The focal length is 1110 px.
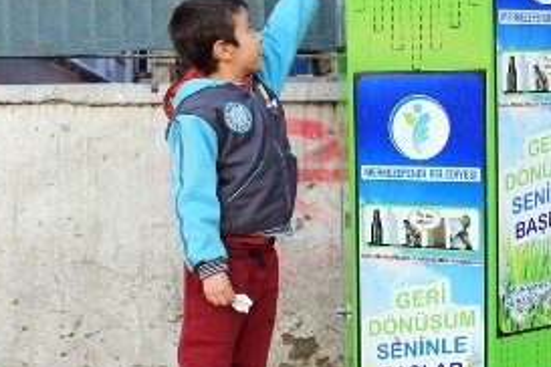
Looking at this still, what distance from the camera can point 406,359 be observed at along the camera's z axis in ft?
12.0

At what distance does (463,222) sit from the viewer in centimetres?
353

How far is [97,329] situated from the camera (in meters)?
4.55

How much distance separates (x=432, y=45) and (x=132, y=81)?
1631 mm

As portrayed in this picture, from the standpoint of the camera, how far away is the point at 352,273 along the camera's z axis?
376 cm

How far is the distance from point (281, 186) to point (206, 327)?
1.61 feet

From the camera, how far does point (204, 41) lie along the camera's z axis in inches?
137

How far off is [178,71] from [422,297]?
1617 mm

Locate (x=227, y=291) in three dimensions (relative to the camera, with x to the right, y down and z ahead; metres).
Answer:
(-0.14, 0.32, 3.26)

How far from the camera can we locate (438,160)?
11.7ft

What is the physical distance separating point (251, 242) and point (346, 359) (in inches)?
34.7

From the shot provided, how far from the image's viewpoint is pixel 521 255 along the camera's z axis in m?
3.57

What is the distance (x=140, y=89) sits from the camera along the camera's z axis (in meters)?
4.50

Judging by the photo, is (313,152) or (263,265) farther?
(313,152)

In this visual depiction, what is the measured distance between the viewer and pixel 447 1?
3519 millimetres

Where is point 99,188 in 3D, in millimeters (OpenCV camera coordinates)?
(-704, 20, 4507)

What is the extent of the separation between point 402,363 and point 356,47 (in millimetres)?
1060

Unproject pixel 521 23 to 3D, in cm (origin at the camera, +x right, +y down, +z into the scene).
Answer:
(79, -52, 354)

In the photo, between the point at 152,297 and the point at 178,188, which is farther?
the point at 152,297

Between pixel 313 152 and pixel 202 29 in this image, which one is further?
pixel 313 152

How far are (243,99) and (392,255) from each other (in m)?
0.72
